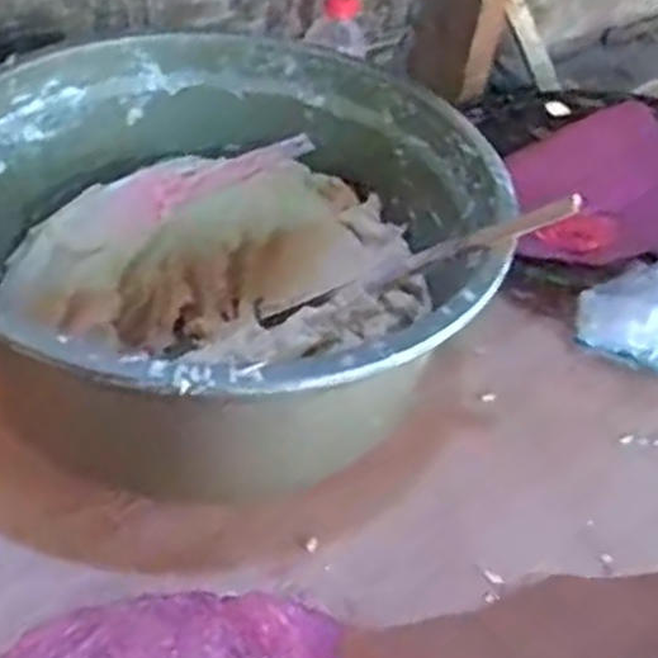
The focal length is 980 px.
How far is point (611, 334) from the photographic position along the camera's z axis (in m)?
0.79

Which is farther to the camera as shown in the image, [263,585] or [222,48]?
[222,48]

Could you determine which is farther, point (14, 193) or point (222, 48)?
point (222, 48)

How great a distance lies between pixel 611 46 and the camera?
1410 mm

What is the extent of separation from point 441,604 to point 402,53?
643 mm

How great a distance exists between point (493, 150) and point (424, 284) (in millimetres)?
187

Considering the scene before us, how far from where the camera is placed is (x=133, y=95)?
3.214 feet

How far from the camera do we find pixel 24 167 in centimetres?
90.4

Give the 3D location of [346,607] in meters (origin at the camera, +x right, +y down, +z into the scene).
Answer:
(0.016, 0.255, 0.898)

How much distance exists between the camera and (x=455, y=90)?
121.0 cm

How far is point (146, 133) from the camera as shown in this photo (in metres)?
1.02

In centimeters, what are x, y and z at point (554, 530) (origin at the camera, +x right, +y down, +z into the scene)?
(19.8, 17.7, 86.3)

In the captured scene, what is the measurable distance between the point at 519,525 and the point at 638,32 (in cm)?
82.4

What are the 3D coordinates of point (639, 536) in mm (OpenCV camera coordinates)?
(264, 177, 834)

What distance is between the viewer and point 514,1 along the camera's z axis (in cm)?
113.2

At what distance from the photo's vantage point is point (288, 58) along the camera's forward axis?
106.4 cm

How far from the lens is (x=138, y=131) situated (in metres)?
1.01

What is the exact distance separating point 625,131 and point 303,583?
529 mm

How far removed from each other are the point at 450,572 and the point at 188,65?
566 mm

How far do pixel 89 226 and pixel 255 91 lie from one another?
0.24m
